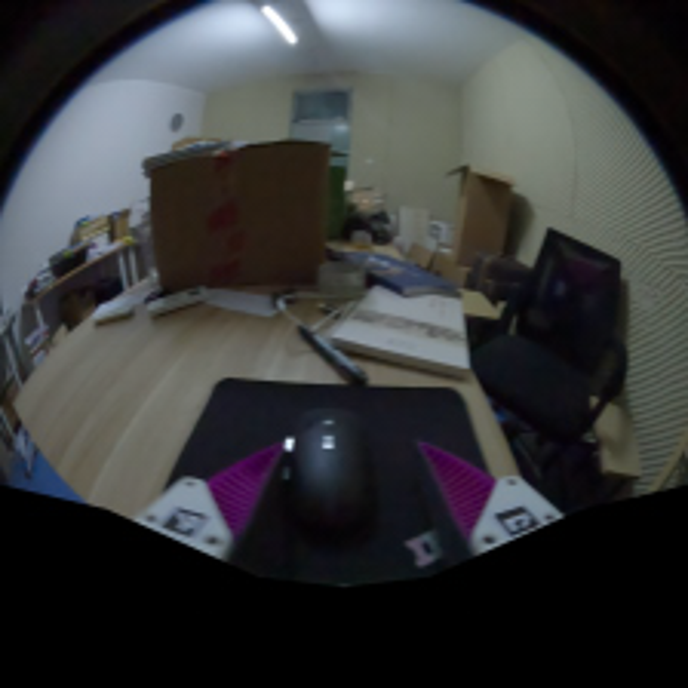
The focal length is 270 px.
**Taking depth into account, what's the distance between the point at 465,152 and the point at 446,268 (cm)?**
Roughly 201.1 cm

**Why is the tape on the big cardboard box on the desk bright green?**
It isn't green; the tape is red.

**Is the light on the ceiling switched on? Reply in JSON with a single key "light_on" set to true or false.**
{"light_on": true}

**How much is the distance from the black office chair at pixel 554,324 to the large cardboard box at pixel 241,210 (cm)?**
Roughly 117.2 cm

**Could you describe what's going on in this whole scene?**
A gripper with magenta ridged fingers is positioned around a dark computer mouse on a black pad, on a light wooden desk. Behind it are a cardboard box, books and papers, with an office chair to the right. The room looks cluttered, with pale walls, a loaded shelf or table on the left and a ceiling light overhead.

